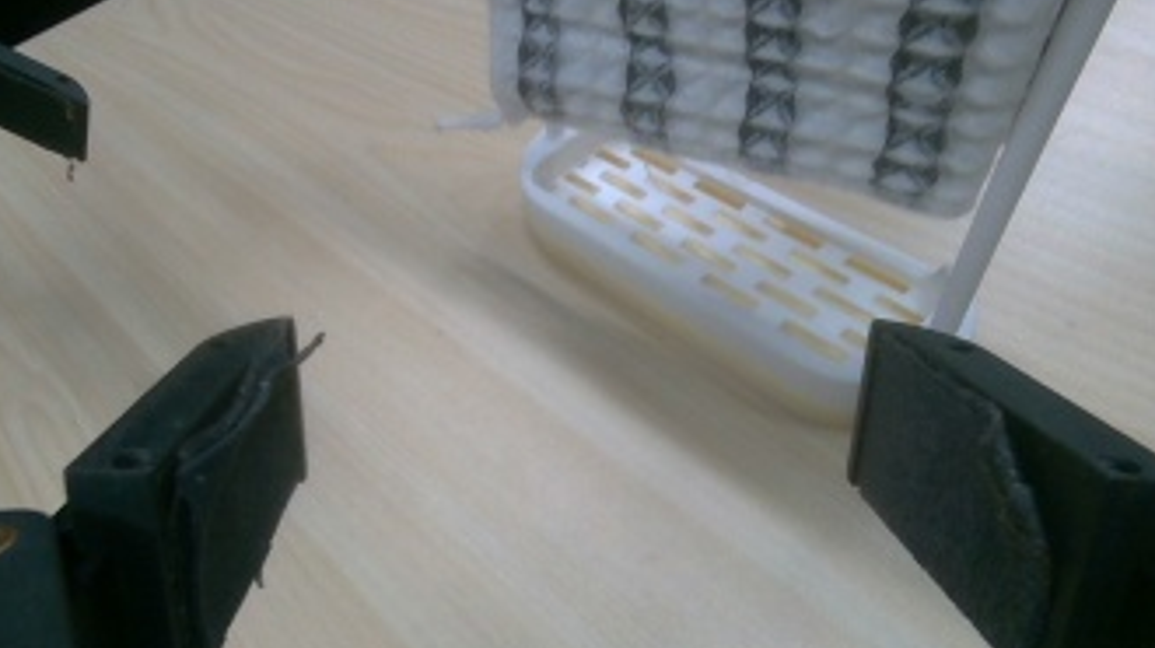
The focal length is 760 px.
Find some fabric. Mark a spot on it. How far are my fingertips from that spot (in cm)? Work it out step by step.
Where the fingertips would meet: at (566, 352), depth ≈ 11.2 cm
Fabric: at (792, 33), depth ≈ 17.1 cm
Forward = object depth - fingertip depth = 17.1 - 11.2 = 5.9 cm
Right of the fingertips ≈ 5.6 cm
Down from the fingertips ≈ -6.8 cm
Total distance = √(forward² + right² + down²) = √(5.9² + 5.6² + (-6.8)²) = 10.6 cm
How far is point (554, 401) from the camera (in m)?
0.251
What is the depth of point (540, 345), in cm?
26.7
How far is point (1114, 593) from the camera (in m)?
0.065
